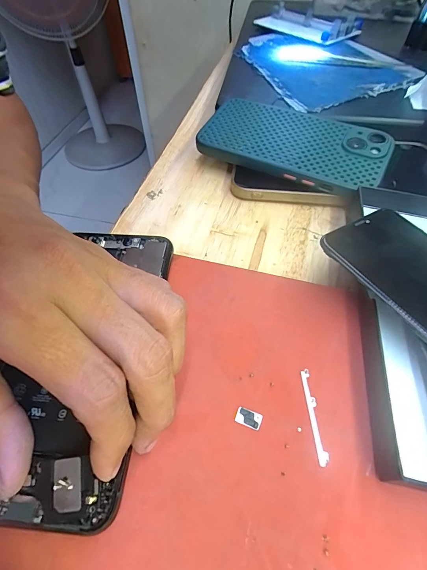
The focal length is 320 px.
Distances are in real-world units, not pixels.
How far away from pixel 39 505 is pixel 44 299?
3.45 inches

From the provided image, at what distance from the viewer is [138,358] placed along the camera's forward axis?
0.112 m

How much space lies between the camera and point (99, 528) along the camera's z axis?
12.3 cm

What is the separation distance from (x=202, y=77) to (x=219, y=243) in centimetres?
63.4

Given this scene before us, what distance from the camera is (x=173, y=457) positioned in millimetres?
141

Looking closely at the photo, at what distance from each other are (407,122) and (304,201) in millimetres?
130

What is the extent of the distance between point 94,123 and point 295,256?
1524 millimetres

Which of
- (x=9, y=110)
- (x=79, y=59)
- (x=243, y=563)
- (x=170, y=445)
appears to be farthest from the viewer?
(x=79, y=59)

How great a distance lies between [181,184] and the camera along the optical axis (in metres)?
0.267

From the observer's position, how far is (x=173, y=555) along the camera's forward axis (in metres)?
0.122

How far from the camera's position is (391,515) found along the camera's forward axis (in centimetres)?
12.7

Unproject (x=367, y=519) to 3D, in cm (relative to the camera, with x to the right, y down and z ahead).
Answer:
(6.2, 9.4, 12.7)

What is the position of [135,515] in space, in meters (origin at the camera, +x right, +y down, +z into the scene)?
(-0.032, 0.094, 0.130)

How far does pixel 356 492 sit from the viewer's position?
0.132m

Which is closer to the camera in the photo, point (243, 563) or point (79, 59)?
point (243, 563)

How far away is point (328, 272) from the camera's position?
20.9cm

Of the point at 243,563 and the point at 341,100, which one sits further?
the point at 341,100

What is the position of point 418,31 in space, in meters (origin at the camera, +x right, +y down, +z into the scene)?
(0.229, -0.284, 0.354)

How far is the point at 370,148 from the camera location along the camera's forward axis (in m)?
0.239

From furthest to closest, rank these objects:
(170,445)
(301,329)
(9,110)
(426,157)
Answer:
1. (426,157)
2. (9,110)
3. (301,329)
4. (170,445)

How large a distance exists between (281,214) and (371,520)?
18.7 cm

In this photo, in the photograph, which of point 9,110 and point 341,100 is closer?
point 9,110

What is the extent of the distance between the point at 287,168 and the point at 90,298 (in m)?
0.186
